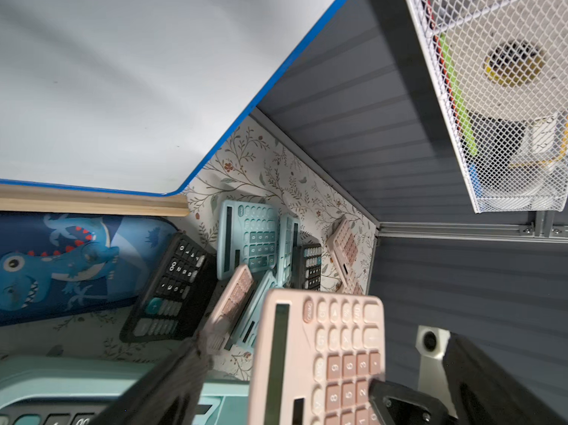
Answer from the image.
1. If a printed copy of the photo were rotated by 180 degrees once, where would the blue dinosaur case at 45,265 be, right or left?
right
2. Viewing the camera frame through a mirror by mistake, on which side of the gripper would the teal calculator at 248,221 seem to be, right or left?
right
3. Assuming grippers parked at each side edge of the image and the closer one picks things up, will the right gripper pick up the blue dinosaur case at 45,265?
no
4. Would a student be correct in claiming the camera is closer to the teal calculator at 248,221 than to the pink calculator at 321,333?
no
